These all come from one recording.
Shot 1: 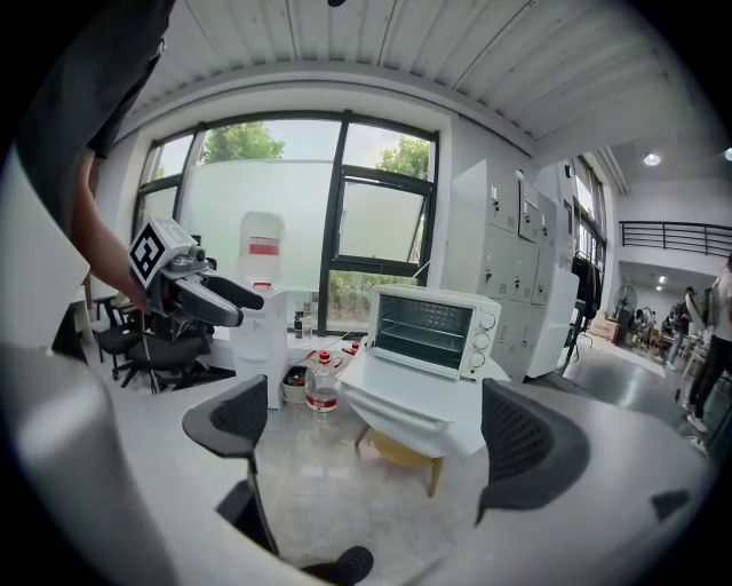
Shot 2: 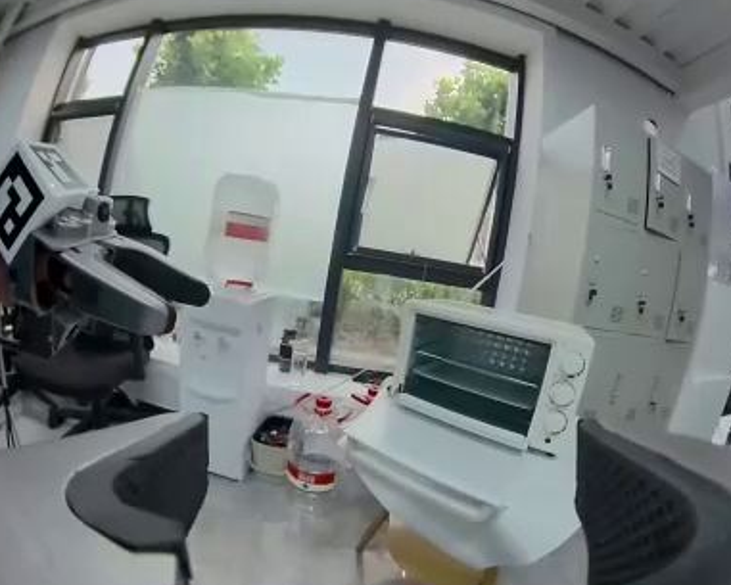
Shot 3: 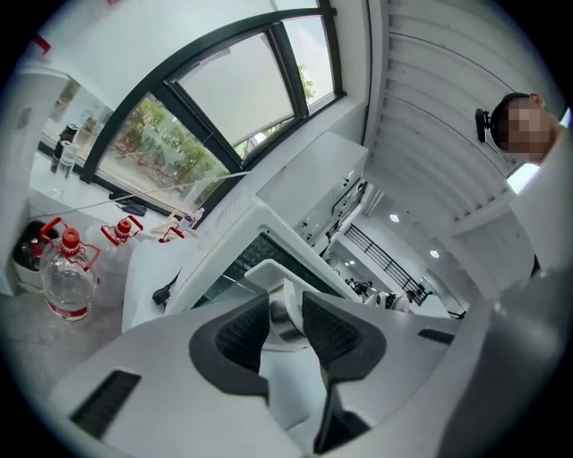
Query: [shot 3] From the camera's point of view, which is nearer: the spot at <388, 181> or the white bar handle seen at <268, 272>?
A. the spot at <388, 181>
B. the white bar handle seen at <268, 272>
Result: B.
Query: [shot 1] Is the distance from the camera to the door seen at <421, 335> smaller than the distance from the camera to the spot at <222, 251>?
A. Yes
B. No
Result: A.
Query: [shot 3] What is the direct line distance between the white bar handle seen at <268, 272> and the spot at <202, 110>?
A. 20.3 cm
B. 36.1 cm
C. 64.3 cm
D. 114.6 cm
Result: D.
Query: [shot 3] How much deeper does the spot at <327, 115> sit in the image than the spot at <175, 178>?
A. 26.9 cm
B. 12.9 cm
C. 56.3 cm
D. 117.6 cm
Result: A.
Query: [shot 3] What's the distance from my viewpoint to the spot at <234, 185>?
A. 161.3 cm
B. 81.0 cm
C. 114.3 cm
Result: C.
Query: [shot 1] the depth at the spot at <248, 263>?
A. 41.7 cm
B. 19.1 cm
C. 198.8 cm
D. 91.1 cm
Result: D.
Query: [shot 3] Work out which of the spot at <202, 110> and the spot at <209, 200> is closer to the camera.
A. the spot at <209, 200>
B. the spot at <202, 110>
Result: B.
